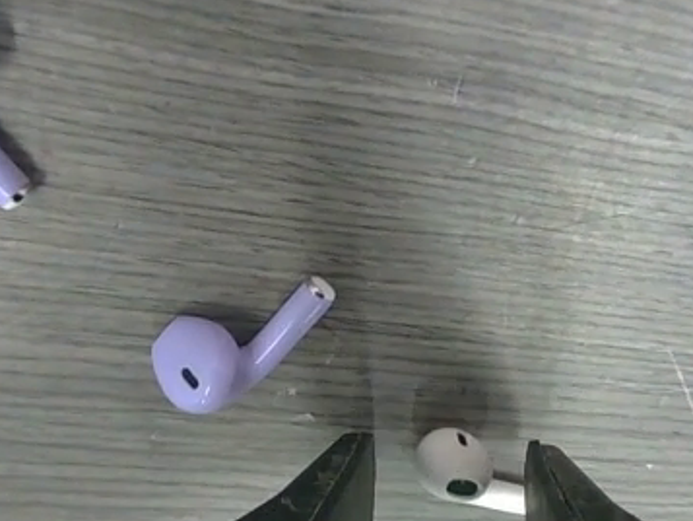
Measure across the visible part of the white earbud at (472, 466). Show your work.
Actual size: about 1.4 cm
Endpoints: (465, 504), (478, 439)
Apparent size = sqrt((478 - 465)^2 + (504 - 439)^2) = 66 px
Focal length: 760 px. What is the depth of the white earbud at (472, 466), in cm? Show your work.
Distance from the camera = focal length * actual size / apparent size = 760 * 1.4 / 66 = 16.1 cm
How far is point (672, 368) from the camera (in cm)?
15.9
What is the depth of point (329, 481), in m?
0.115
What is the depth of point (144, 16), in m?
0.108
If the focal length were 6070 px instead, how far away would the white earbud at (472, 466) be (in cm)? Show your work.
Distance from the camera = focal length * actual size / apparent size = 6070 * 1.4 / 66 = 128.8 cm
